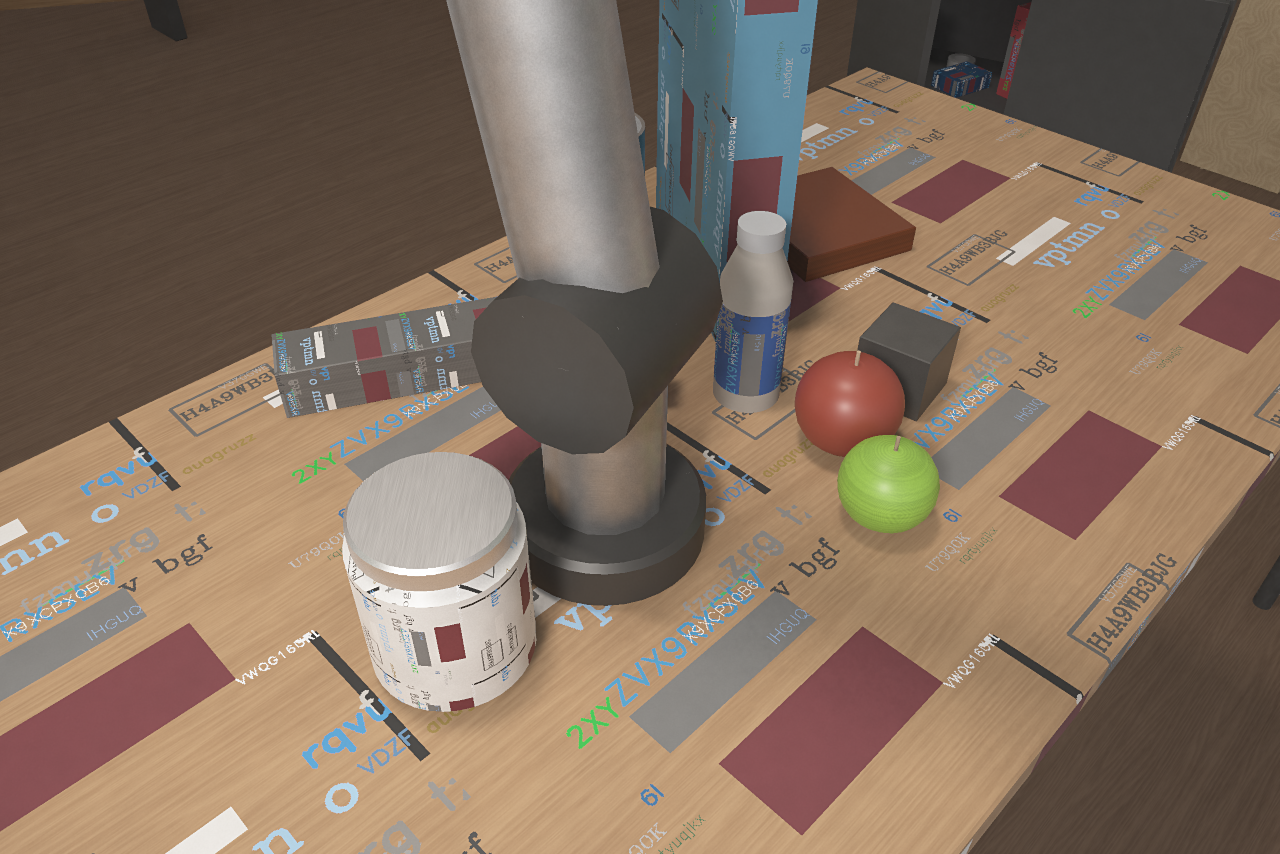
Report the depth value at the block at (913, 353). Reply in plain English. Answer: It's about 67.8 centimeters away.
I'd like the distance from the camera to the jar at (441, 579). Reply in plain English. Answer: That's 46.3 centimeters.
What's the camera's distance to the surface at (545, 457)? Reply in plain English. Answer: Roughly 56.4 centimeters from the viewpoint.
